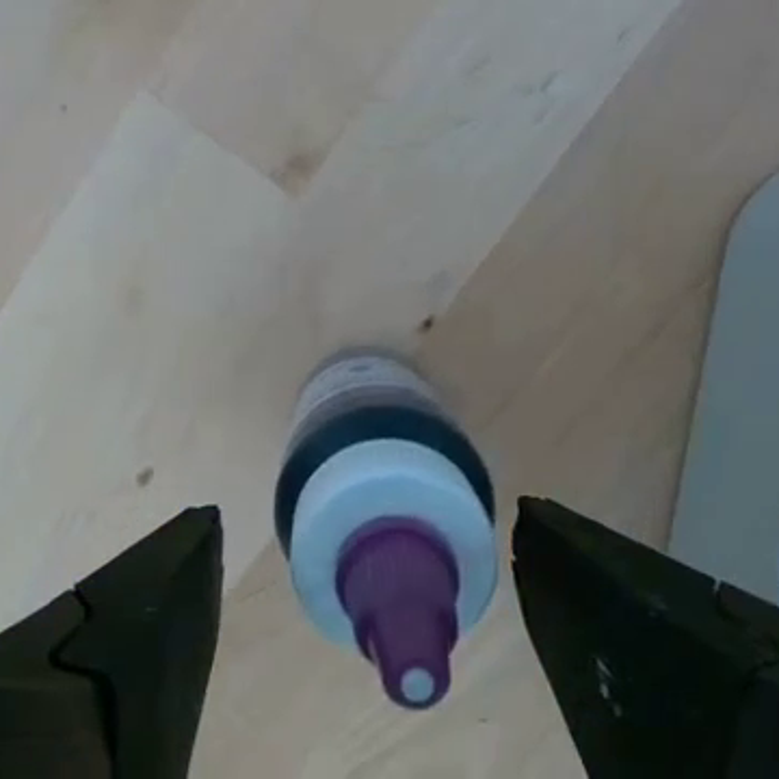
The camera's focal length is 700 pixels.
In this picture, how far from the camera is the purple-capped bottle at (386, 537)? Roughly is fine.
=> Depth: 93mm.
